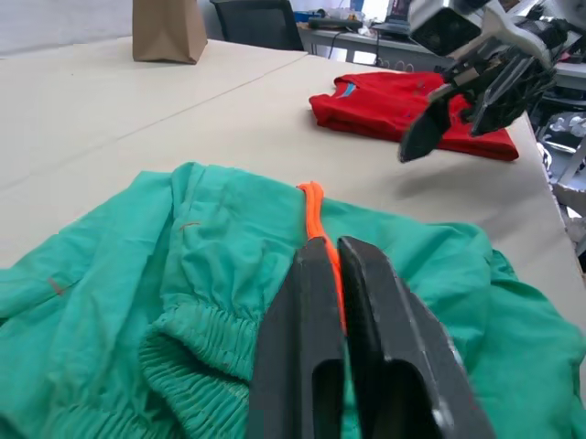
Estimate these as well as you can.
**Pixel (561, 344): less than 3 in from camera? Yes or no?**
No.

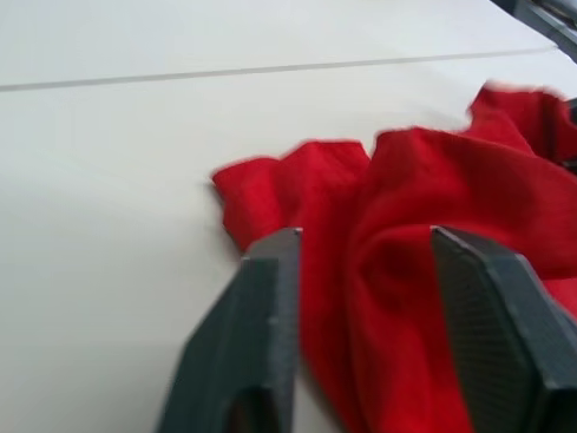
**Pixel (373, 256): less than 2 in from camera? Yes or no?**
No.

